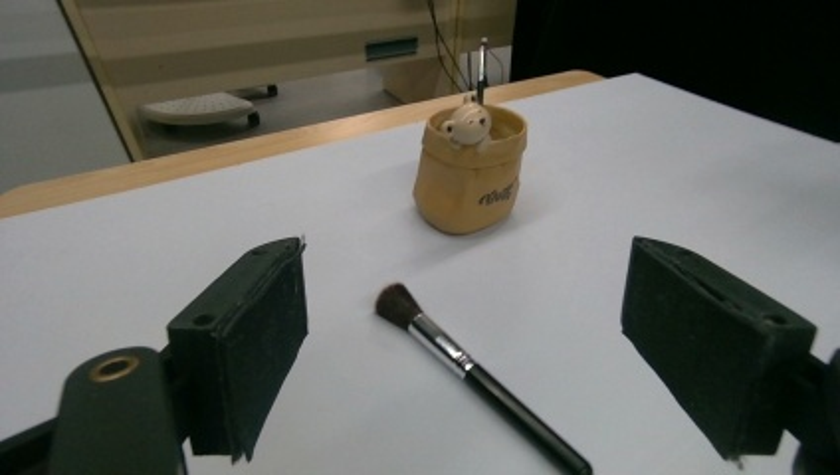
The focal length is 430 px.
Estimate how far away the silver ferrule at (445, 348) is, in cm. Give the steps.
Real span ≈ 4.3 cm
Endpoints: (414, 320), (468, 369)
Span in the image = √((468 - 414)² + (369 - 320)²) = 73 px
Depth = focal length · real span / span in the image = 430 · 4.3 / 73 = 25.3 cm
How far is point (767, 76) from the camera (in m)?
1.005
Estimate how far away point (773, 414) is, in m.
0.066
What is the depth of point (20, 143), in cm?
110.4
